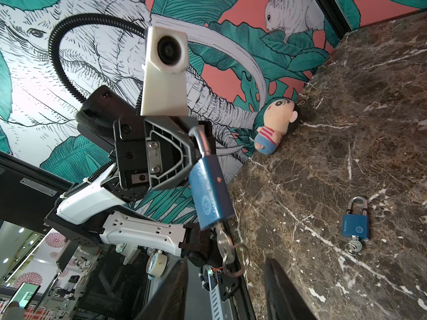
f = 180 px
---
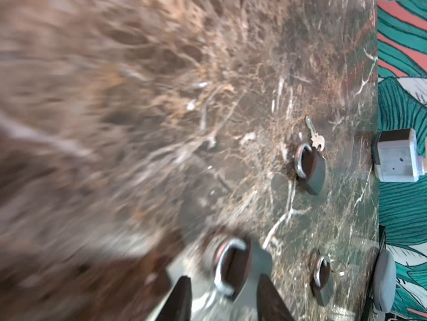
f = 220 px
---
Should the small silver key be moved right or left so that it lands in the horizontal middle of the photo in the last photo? left
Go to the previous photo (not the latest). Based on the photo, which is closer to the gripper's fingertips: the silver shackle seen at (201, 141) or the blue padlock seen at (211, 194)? blue padlock
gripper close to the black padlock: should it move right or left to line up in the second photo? right
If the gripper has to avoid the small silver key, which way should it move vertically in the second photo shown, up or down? down
